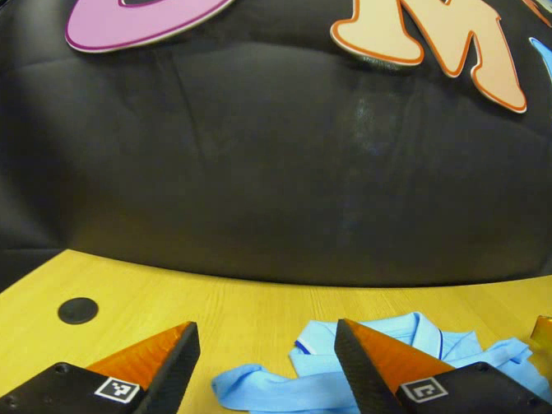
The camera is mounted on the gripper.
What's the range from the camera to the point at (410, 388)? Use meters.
~0.060 meters
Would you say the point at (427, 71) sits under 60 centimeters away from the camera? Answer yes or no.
yes
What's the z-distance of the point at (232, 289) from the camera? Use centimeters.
~30.0 centimeters
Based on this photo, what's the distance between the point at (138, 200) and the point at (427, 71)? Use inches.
~15.6 inches
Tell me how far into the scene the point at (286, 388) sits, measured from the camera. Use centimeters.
~16.4 centimeters
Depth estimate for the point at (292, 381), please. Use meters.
~0.171 meters
